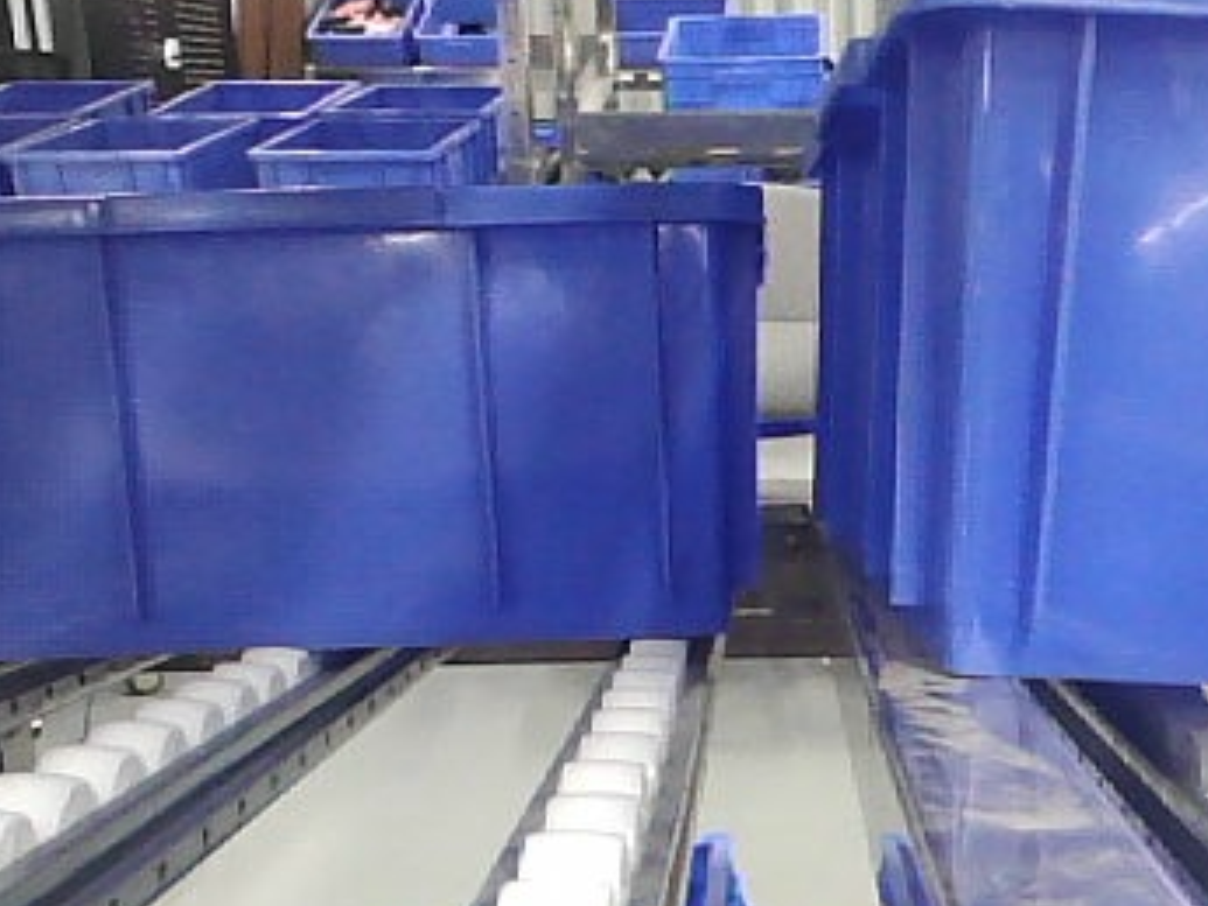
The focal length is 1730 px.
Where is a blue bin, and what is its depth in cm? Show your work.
Position in the image: (334, 418)
Opposite edges: (282, 192), (295, 640)
Size in pixels = sqrt((295 - 282)^2 + (640 - 192)^2) = 448 px
Physical size: about 16.5 cm
Distance from the camera = focal length * physical size / size in pixels = 1730 * 16.5 / 448 = 63.7 cm
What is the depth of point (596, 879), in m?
0.354
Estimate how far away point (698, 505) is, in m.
0.663
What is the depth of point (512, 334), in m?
0.635
